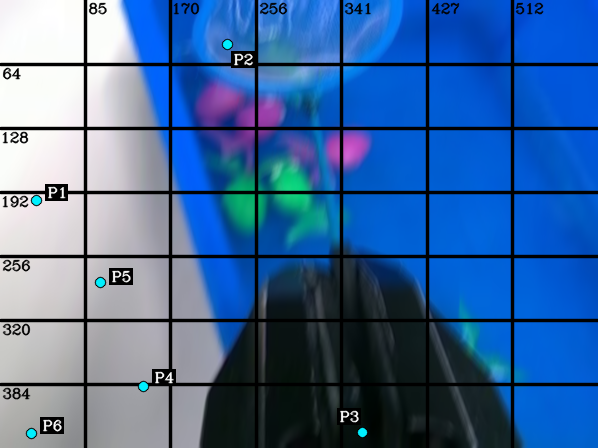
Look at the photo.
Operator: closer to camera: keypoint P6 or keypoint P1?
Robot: Keypoint P6.
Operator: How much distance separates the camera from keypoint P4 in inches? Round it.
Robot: 8 inches.
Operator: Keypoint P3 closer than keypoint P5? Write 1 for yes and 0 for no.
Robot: 1
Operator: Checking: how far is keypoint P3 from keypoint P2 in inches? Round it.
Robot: 6 inches.
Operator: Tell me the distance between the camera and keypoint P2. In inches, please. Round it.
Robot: 7 inches.
